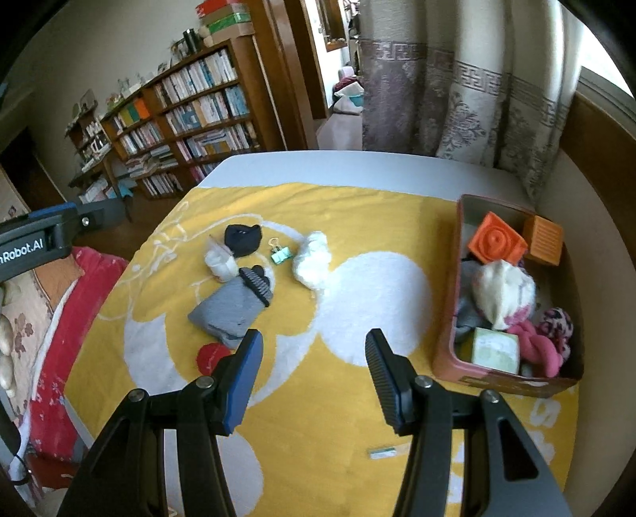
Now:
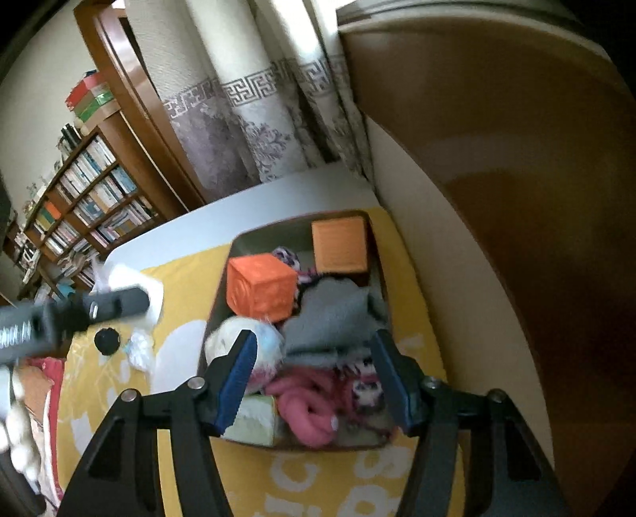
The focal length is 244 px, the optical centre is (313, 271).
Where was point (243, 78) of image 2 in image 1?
[481, 68]
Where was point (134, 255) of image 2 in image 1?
[271, 166]
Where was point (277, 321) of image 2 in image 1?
hidden
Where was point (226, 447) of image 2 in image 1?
hidden
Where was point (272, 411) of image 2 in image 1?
[518, 349]
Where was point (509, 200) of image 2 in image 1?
out of view
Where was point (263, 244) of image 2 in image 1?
[474, 211]
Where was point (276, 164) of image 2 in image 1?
[461, 148]
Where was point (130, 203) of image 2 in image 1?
[232, 126]
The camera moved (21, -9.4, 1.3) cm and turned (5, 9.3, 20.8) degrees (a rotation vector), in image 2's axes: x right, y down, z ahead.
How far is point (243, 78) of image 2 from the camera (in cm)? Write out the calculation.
In image 1: (481, 68)
Lens distortion: too large to triangulate
Estimated depth ~ 27.0 cm
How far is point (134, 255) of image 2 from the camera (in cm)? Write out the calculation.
In image 1: (271, 166)
Lens distortion: too large to triangulate
Estimated depth ~ 50.2 cm
